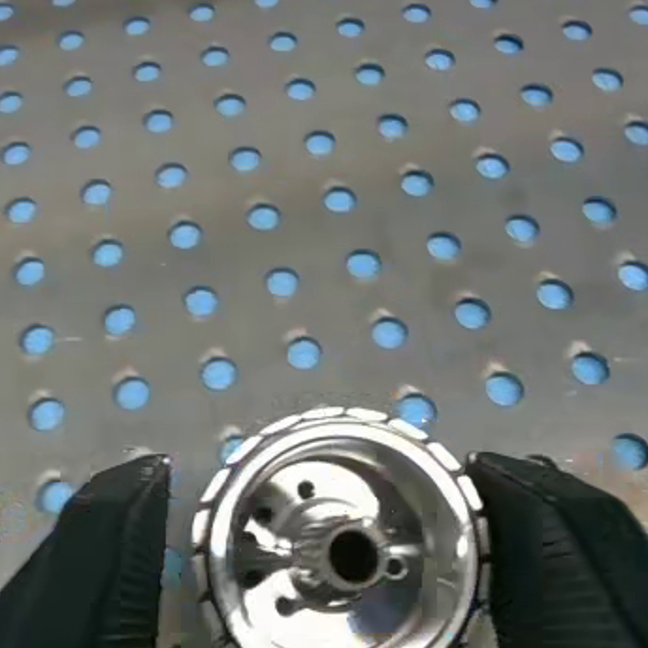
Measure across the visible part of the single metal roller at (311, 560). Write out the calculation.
Actual span ≈ 3.6 cm
Edge pixels: (205, 579), (482, 531)
Span in pixels = √((482 − 205)² + (579 − 531)²) = 281 px
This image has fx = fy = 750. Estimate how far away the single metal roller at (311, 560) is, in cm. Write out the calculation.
Depth = focal length × actual span / span in pixels = 750 × 3.6 / 281 = 9.6 cm
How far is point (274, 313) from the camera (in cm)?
14.2
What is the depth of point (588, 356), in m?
0.133
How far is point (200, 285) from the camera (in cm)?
14.6
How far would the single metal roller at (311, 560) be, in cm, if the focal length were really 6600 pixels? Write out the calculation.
Depth = focal length × actual span / span in pixels = 6600 × 3.6 / 281 = 84.6 cm
